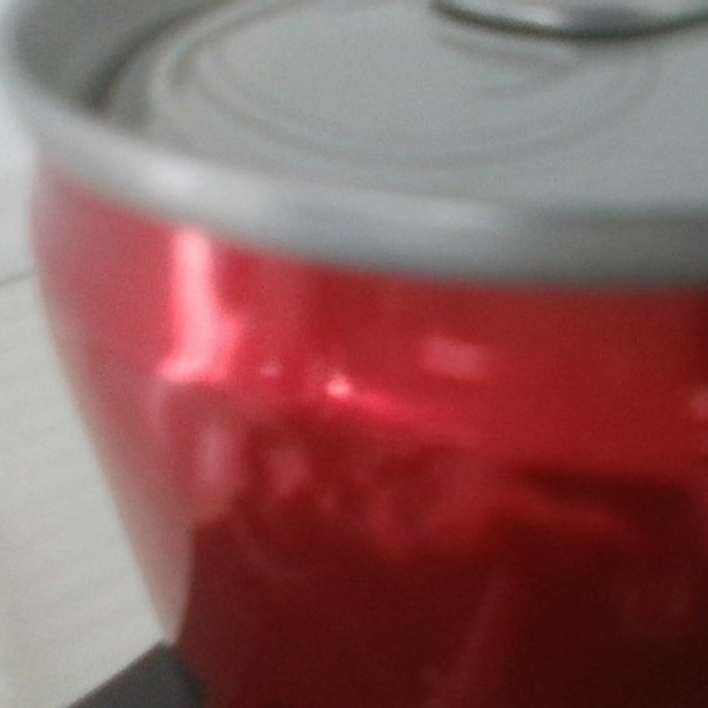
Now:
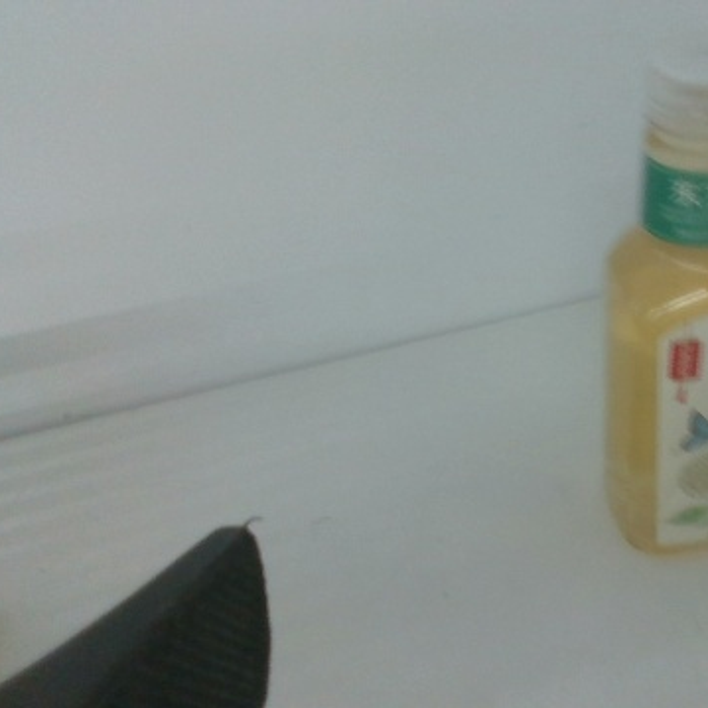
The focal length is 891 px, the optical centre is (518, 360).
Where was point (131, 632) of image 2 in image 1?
on the gripper
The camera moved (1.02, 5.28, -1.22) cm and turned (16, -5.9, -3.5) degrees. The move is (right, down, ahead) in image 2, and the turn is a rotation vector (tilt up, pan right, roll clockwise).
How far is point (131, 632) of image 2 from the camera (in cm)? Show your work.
Same point in image 1: it moves with the camera, so can't triangulate
Estimated depth ≈ 8.7 cm
